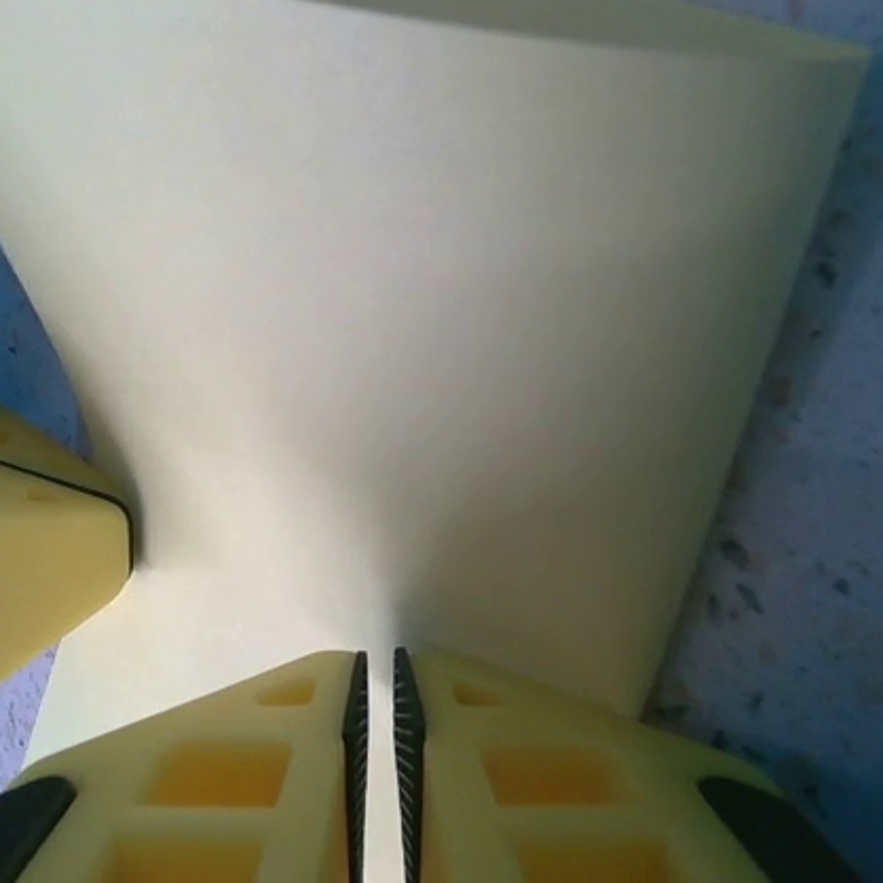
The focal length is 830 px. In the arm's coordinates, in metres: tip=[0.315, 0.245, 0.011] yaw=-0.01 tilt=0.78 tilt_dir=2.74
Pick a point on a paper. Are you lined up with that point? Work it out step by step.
Paper: at (402, 237)
Spot straight below the gripper: (408, 676)
Offset right in the picture ≈ 0.004 m
Offset up in the picture ≈ 0.050 m
Picture right, in the arm's axes = (cos(yaw), sin(yaw)) = (cos(-0.01), sin(-0.01)) = (1.000, -0.010)
Picture up, in the arm's axes = (-sin(yaw), cos(yaw)) = (0.010, 1.000)
Move = offset right * picture right + offset up * picture up = 0.004 * (1.000, -0.010) + 0.050 * (0.010, 1.000) = (0.005, 0.050) m
Goal = tip + move = (0.315, 0.245) + (0.005, 0.050) = (0.320, 0.295) m
Length of the move = sqrt(0.005^2 + 0.050^2) = 0.050 m
Lined up (within 0.02 m)? 0.050 >= 0.02, so no
